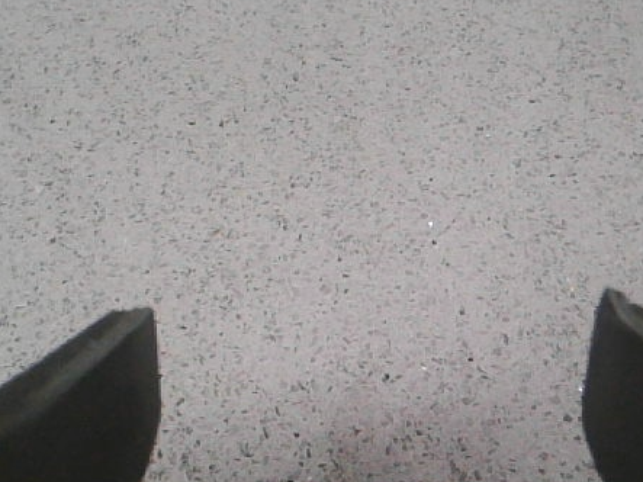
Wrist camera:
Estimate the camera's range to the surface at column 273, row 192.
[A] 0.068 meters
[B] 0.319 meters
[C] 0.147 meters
B
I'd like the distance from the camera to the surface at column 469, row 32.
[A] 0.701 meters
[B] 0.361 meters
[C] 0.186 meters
B
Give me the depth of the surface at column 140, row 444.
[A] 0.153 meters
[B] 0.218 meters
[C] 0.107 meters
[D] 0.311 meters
C
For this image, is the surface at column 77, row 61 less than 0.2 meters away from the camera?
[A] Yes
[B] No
B
